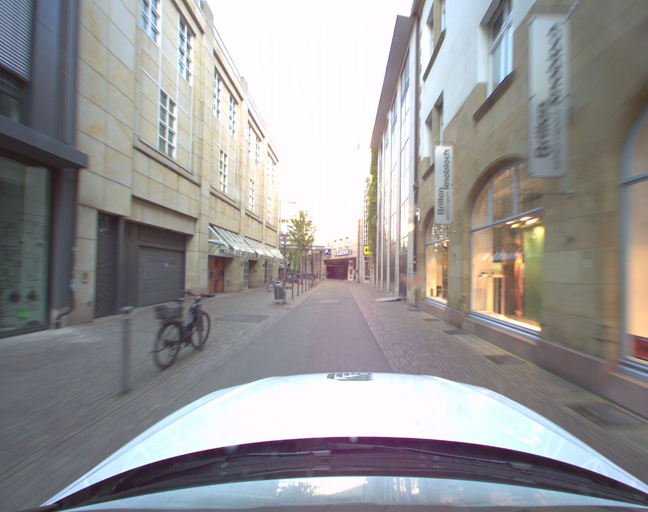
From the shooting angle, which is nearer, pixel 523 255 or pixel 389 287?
pixel 523 255

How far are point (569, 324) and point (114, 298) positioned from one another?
11.4 meters

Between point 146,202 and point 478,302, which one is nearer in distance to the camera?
point 478,302

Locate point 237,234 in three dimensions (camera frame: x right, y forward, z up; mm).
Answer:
(-5633, 19179, 1350)

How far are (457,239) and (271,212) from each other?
2331cm

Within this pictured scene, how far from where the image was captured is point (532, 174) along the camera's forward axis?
3681 mm

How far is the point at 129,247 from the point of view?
34.4ft

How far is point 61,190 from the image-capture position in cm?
729

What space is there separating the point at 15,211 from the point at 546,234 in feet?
36.8

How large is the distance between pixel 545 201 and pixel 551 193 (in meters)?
0.45

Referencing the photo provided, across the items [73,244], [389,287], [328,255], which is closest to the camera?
[73,244]

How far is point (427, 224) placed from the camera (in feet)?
35.0

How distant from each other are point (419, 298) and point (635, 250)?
788 centimetres

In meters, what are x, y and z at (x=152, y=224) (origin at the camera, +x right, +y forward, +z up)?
(-6.34, 11.07, 1.15)

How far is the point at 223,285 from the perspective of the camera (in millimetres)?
19174

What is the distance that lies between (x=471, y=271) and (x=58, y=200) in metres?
10.3

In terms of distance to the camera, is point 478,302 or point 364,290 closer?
point 478,302

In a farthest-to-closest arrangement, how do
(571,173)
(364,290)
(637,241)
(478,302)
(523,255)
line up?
(364,290), (478,302), (523,255), (571,173), (637,241)

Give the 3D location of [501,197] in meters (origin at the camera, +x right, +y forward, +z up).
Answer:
(4.60, 6.94, 1.49)

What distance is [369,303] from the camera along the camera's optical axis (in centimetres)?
1266

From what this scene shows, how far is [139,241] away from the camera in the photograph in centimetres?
1099

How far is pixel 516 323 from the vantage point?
4.93 metres

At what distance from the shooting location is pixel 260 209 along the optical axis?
79.6 ft
